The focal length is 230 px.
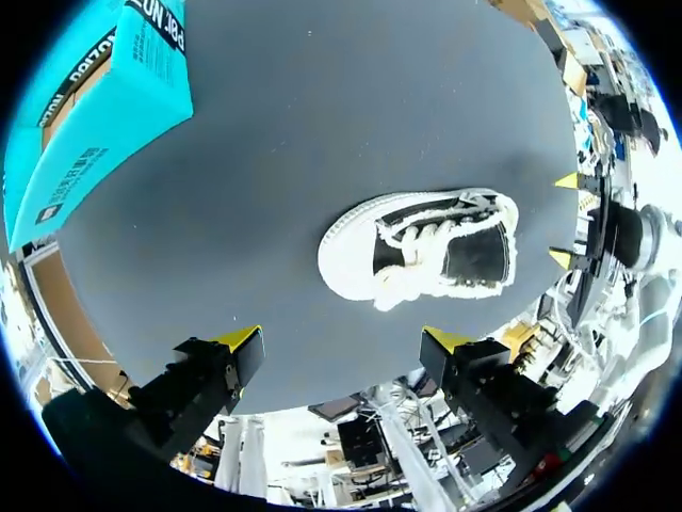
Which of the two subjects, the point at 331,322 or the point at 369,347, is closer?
the point at 331,322

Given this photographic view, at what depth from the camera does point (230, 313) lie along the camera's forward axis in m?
0.249

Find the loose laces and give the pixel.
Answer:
(427, 239)

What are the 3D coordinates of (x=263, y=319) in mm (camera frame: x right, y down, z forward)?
(-100, 87, 261)

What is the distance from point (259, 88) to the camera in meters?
0.178

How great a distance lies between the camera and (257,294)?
24.9 cm

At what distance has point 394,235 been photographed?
0.196 metres

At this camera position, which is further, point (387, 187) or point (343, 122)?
point (387, 187)

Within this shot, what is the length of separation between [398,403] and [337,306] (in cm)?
123.4

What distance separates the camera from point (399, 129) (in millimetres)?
221

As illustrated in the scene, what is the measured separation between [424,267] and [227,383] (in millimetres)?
167

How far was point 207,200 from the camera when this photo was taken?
204 mm

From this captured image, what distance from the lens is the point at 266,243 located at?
0.233m

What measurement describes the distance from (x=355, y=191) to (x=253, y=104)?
0.147 metres

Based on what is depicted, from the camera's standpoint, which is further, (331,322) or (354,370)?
(354,370)

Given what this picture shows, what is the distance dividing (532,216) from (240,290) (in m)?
0.494

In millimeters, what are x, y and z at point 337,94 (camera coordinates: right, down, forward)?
(-6, -164, 197)

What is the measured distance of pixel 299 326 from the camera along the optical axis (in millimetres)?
275
